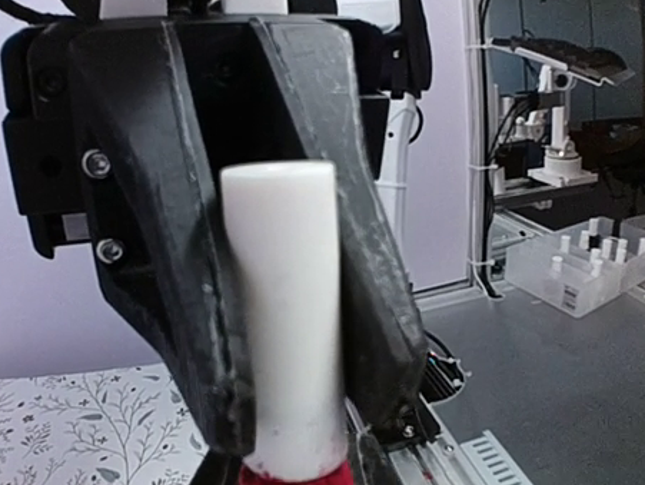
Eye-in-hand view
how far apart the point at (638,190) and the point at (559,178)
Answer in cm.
214.6 cm
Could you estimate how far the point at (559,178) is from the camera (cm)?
122.5 cm
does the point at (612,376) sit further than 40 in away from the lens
No
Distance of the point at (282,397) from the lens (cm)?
6.2 cm
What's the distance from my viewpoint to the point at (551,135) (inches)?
48.4 in
